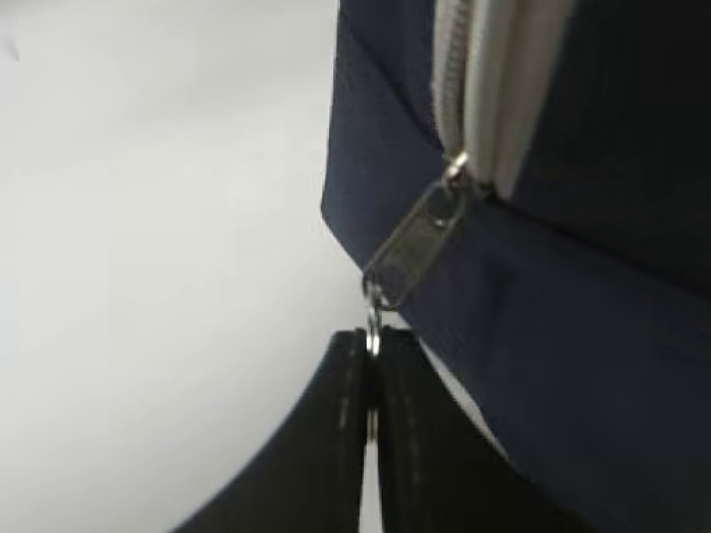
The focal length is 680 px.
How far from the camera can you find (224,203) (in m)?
0.27

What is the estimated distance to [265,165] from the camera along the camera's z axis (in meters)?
0.28

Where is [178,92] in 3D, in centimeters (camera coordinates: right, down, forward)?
(-8.3, -8.2, 32.1)

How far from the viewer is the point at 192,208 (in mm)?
267

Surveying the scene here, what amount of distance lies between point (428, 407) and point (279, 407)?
121 mm

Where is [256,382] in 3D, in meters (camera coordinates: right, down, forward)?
(-0.030, 0.035, 0.212)

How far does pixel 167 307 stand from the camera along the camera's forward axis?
0.778ft

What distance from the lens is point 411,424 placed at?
0.286ft

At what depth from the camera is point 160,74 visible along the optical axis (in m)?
0.33

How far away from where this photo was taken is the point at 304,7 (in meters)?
0.35

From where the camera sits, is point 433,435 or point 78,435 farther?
point 78,435

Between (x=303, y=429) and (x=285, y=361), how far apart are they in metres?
0.13

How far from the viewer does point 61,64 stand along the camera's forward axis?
0.35 metres

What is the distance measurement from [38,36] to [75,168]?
4.92 inches

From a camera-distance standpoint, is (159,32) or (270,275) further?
(159,32)

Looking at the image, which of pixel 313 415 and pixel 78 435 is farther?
pixel 78 435

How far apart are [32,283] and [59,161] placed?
7.0 cm

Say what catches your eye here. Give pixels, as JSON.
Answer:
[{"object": "metal slider", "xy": [417, 244]}]
